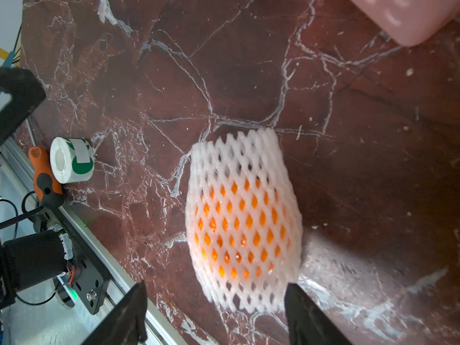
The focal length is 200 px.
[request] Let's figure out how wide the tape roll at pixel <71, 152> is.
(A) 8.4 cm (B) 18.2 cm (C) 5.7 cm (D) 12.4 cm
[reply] C
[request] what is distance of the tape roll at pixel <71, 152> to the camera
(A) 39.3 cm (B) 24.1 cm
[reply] B
